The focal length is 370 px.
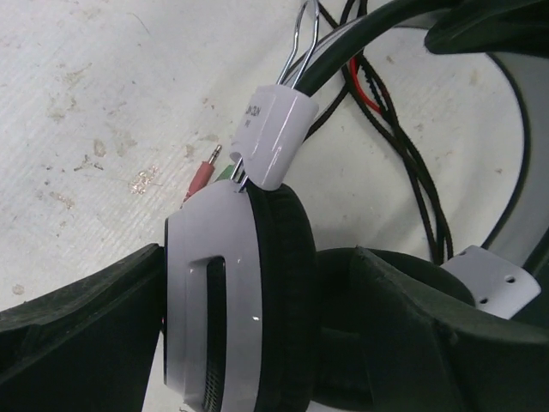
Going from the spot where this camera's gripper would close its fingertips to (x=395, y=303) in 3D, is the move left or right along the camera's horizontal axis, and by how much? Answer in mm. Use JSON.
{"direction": "right", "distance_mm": 38}

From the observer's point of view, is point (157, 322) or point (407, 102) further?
point (407, 102)

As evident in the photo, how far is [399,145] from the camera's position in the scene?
261 millimetres

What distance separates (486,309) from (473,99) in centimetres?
17.0

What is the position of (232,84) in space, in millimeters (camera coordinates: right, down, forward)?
(-27, -80, 243)

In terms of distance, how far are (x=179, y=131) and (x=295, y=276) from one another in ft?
0.505

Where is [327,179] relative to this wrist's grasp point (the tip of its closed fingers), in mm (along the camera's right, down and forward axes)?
(43, -37, 107)

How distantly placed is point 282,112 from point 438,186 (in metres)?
0.189

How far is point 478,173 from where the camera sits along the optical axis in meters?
0.275

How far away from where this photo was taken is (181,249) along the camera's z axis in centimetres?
12.7

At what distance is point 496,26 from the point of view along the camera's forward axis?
0.419 feet

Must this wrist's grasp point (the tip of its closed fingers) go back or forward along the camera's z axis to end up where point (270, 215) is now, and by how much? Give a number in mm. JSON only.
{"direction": "back", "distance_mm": 25}

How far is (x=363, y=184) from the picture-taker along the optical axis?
260 millimetres

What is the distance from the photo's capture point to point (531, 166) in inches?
7.15

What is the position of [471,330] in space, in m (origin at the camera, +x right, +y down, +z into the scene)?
(0.036, 0.023, 0.067)

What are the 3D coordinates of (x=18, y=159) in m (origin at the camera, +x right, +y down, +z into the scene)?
(-0.156, -0.029, 0.223)

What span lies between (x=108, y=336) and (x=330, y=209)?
184 millimetres

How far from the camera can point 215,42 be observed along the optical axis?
24.1 cm

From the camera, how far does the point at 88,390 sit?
0.279 feet

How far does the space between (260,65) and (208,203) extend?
0.150m

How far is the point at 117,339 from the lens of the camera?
100mm

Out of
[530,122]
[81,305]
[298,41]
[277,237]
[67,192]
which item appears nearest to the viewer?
[81,305]

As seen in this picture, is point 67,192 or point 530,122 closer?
point 530,122

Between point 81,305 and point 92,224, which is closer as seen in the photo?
point 81,305

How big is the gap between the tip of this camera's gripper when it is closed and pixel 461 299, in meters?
0.096

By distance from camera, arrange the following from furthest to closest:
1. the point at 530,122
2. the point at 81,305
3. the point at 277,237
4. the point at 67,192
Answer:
1. the point at 67,192
2. the point at 530,122
3. the point at 277,237
4. the point at 81,305
